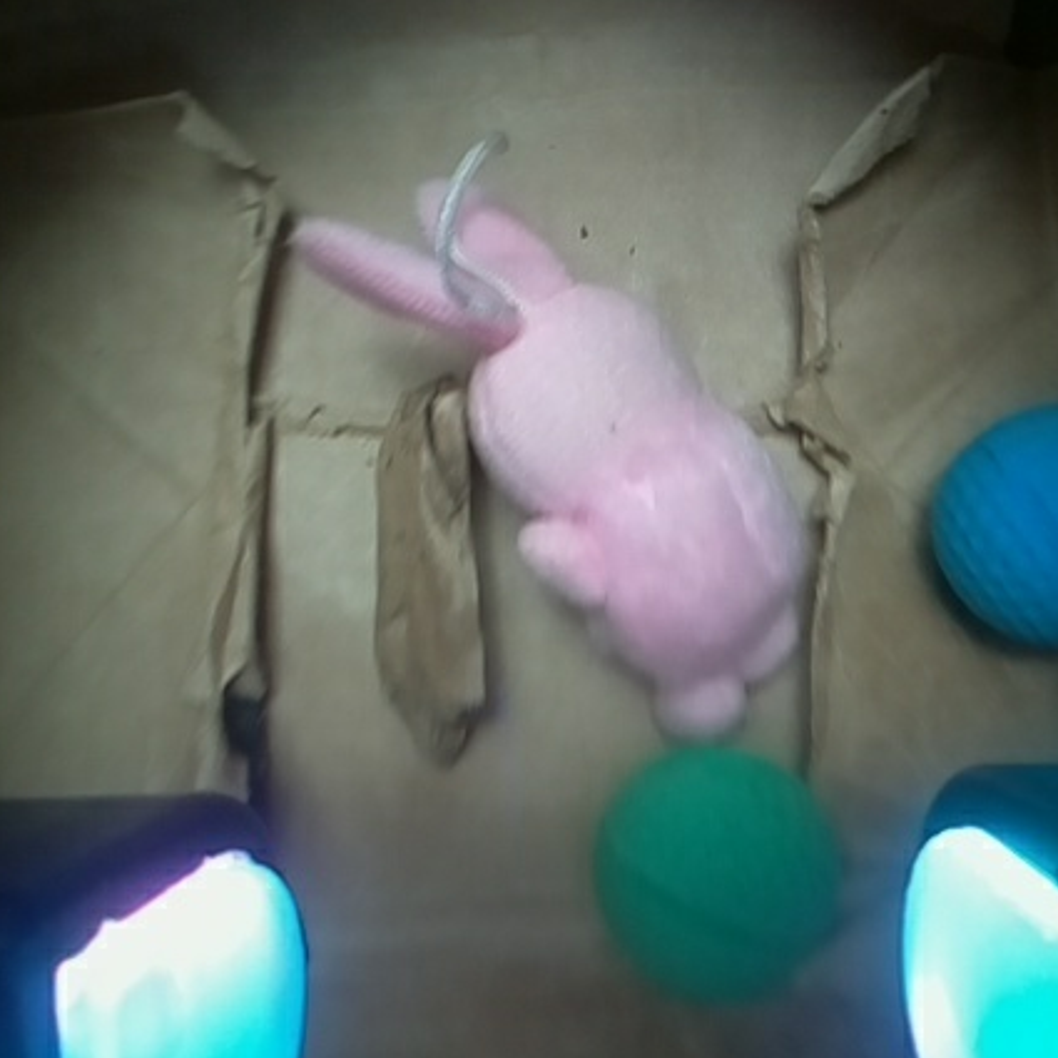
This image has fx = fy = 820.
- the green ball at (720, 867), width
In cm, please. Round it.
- Approximately 4 centimeters.
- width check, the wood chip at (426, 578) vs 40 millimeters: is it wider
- Nope.
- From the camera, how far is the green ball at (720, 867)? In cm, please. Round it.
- Approximately 12 centimeters.
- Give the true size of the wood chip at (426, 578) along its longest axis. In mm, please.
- Approximately 67 millimeters.
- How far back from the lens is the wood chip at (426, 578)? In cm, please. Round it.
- Approximately 13 centimeters.
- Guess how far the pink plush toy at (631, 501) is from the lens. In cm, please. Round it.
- Approximately 12 centimeters.
